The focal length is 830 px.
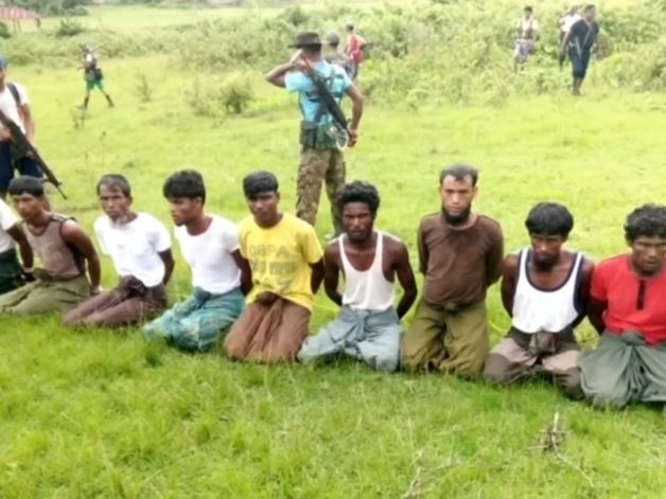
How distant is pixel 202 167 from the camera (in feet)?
36.5

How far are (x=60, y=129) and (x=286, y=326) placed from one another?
11361mm

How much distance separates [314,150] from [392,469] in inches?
148

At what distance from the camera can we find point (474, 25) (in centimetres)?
2102

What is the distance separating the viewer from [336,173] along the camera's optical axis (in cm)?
726

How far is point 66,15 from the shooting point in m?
44.2

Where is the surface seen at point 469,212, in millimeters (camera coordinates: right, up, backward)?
(792, 216, -4800)

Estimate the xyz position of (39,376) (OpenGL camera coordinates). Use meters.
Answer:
(-1.71, -0.74, -4.95)

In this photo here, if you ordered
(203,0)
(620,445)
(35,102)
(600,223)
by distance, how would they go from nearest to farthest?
1. (620,445)
2. (600,223)
3. (35,102)
4. (203,0)

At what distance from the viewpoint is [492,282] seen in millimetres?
4998

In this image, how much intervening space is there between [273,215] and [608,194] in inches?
183

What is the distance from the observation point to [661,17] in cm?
1982

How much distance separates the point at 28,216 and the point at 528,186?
5296 millimetres

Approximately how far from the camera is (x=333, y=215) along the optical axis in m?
7.74

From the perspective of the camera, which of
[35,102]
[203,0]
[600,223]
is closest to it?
[600,223]

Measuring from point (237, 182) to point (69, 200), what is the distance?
6.32 ft

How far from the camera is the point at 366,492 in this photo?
12.0 feet

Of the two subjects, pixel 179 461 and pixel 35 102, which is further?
pixel 35 102

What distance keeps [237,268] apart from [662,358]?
2.71 metres

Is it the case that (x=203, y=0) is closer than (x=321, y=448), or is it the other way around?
(x=321, y=448)

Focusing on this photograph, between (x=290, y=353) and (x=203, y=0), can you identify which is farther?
(x=203, y=0)

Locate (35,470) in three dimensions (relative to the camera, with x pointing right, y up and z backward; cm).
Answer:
(-138, -103, -394)

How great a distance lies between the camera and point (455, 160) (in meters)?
10.6
